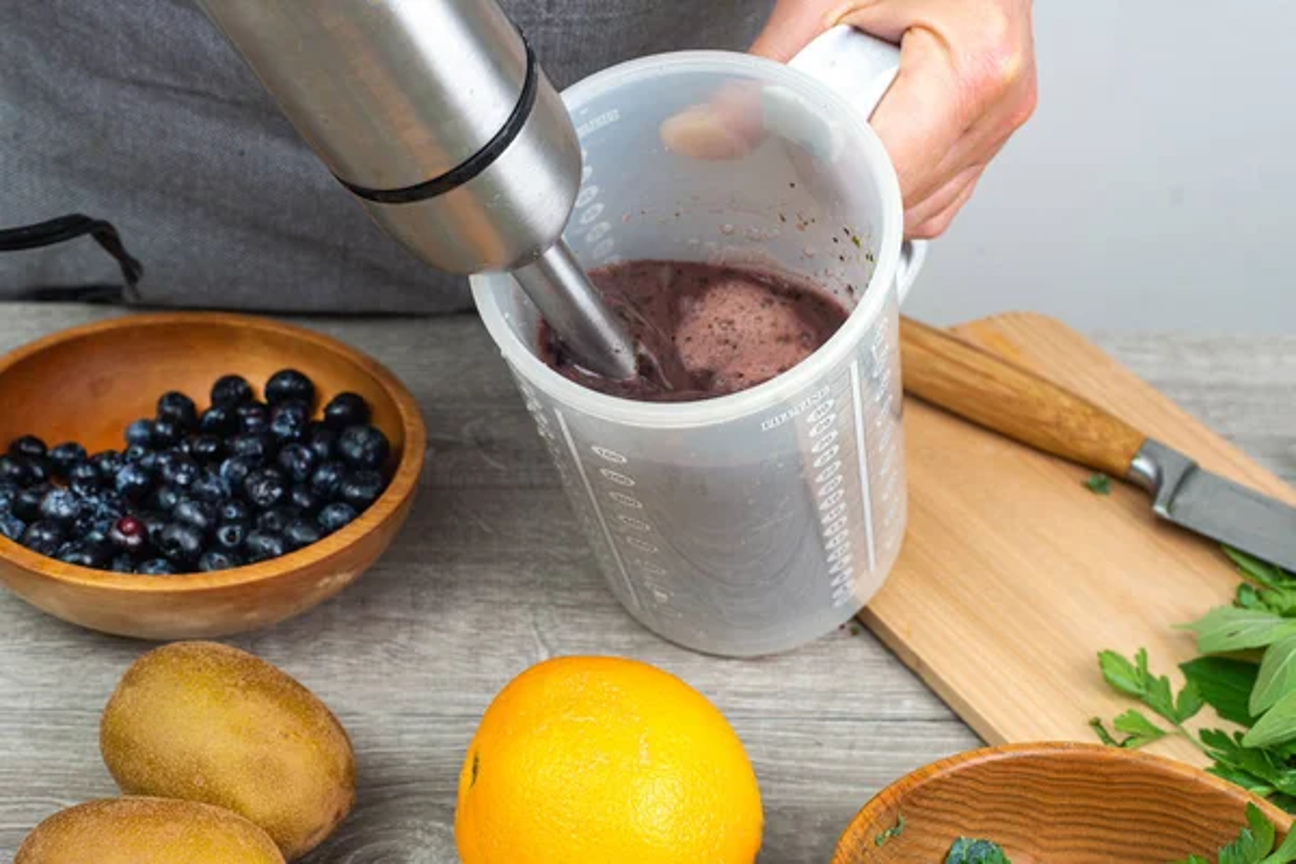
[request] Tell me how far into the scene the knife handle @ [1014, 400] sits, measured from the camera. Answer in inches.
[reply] 30.5 inches
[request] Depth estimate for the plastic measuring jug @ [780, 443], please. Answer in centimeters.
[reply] 65.2 centimeters
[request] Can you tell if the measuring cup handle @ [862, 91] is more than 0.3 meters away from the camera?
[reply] Yes
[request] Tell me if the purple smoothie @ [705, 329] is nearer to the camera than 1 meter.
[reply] Yes
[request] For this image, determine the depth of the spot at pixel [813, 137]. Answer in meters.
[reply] 0.679 meters
